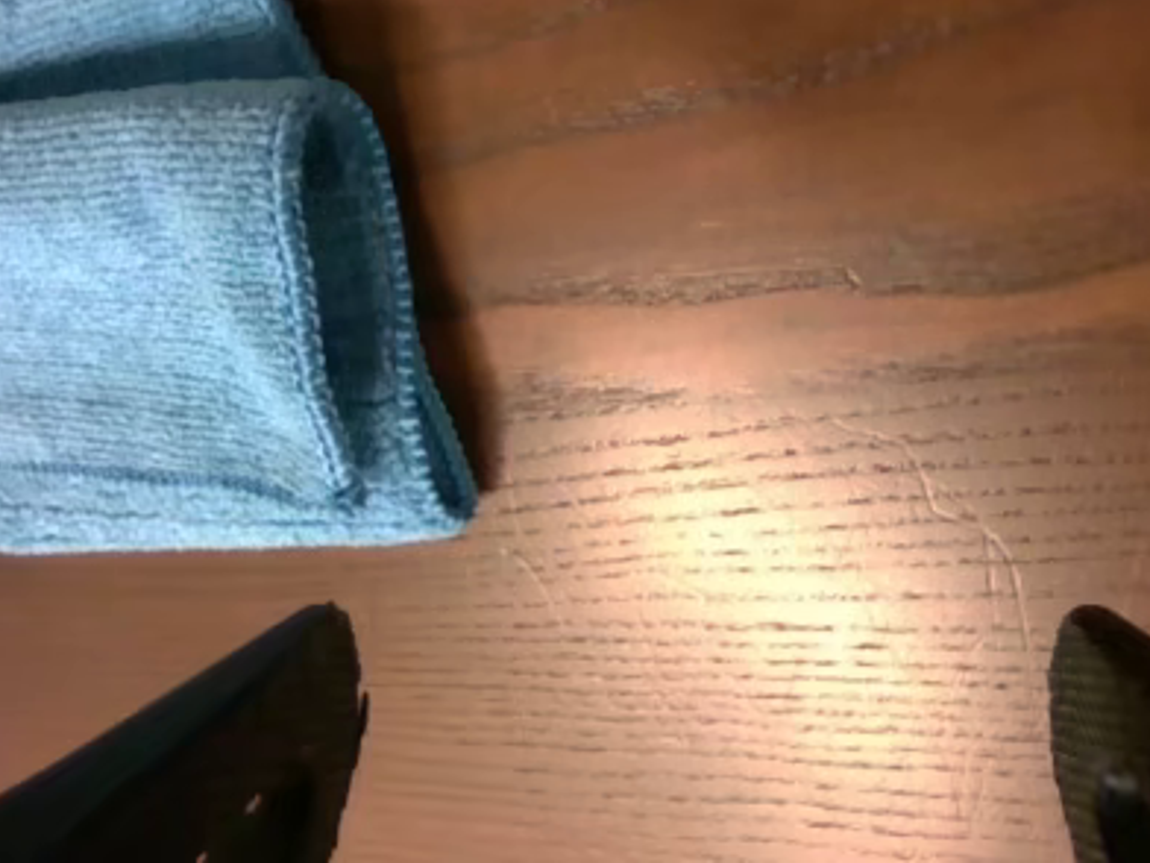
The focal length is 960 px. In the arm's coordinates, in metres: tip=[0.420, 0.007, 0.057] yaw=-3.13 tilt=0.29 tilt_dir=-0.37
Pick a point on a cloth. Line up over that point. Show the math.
Cloth: at (98, 365)
Where the gripper would land: (804, 420)
Error right in the image ≈ -0.129 m
Error up in the image ≈ 0.000 m
Image right, in the arm's axes = (cos(yaw), sin(yaw)) = (cos(-3.13), sin(-3.13)) = (-1.000, -0.012)
Image up, in the arm's axes = (-sin(yaw), cos(yaw)) = (0.012, -1.000)
Move = error right × image right + error up × image up = -0.129 × (-1.000, -0.012) + 0.000 × (0.012, -1.000) = (0.129, 0.002) m
Goal = tip + move = (0.420, 0.007) + (0.129, 0.002) = (0.549, 0.009) m
Distance to move = √(0.129² + 0.002²) = 0.129 m
Lined up before the move (within 0.02 m)? 0.129 ≥ 0.02, so no
